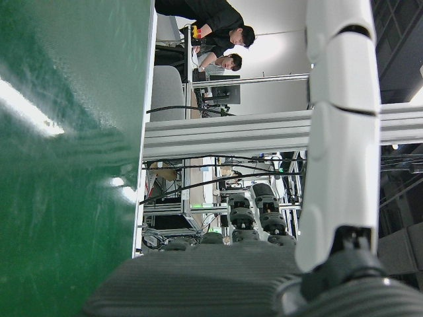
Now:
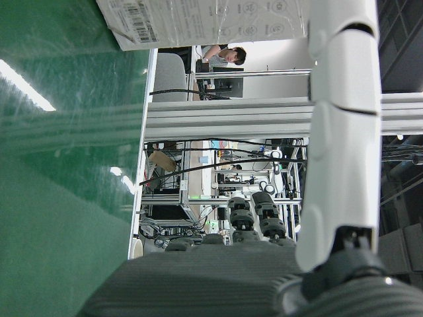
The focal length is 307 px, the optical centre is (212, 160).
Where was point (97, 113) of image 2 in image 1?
[98, 149]
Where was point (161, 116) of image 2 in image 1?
[159, 135]
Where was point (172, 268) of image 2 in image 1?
on the gripper
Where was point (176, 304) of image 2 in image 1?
on the gripper
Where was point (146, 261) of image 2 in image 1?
on the gripper
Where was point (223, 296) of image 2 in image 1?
on the gripper
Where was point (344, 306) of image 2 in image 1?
on the gripper
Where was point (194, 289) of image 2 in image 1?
on the gripper
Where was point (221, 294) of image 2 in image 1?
on the gripper
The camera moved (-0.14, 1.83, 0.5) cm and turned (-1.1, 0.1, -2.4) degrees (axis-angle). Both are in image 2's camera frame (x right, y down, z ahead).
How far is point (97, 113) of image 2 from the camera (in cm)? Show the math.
Same point in image 1: (98, 149)
Lens distortion: small
Without the rotation = (98, 149) rotated by (1.1, -0.1, 2.4) degrees = (98, 138)
Parallax in y = 138 - 113 = 25 px
Pixels from centre = 138 - 160 = -22 px
Depth = (focal length * move down - pixels from centre * move ahead) / parallax = (307 * 1.83 - (-22) * 0.5) / 25 = (561.81 - (-11)) / 25 = 572.81 / 25 = 22.9 cm
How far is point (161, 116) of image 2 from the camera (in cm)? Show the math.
Same point in image 1: (159, 135)
Lens distortion: small
Without the rotation = (159, 135) rotated by (1.1, -0.1, 2.4) degrees = (160, 127)
Parallax in y = 127 - 116 = 11 px
Pixels from centre = 127 - 160 = -33 px
Depth = (focal length * move down - pixels from centre * move ahead) / parallax = (307 * 1.83 - (-33) * 0.5) / 11 = (561.81 - (-16.5)) / 11 = 578.31 / 11 = 52.6 cm
